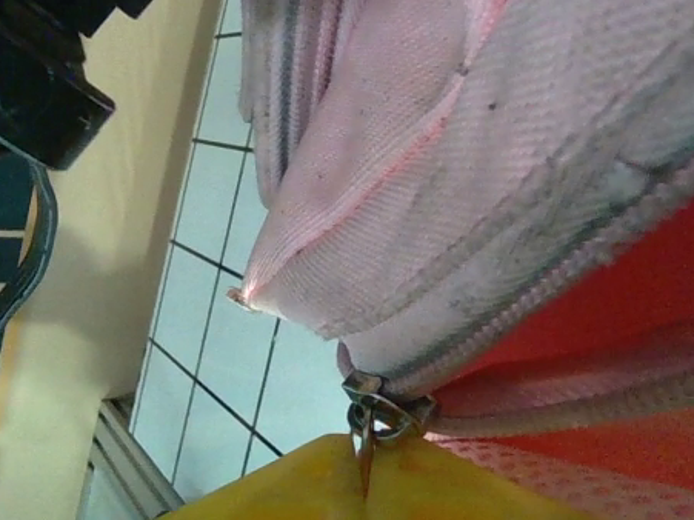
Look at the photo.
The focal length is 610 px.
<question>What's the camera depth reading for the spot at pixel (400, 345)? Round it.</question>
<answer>approximately 9 centimetres</answer>
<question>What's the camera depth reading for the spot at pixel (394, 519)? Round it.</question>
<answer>approximately 7 centimetres</answer>
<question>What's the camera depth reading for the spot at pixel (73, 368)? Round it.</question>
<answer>approximately 65 centimetres</answer>
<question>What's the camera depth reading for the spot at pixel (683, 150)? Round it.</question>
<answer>approximately 6 centimetres</answer>
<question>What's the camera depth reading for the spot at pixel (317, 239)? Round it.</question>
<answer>approximately 9 centimetres</answer>
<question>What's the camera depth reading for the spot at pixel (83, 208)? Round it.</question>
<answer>approximately 62 centimetres</answer>
